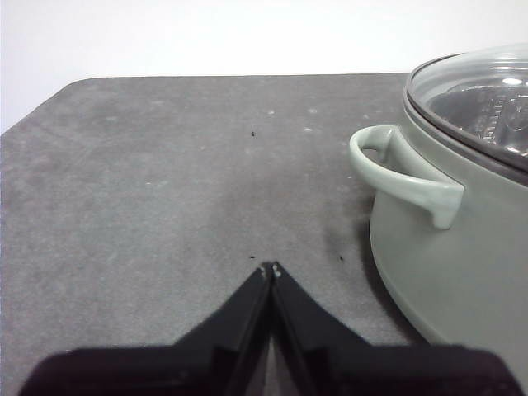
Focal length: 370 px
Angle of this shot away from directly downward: 56°
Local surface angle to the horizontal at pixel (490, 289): 88°
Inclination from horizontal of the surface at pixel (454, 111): 57°
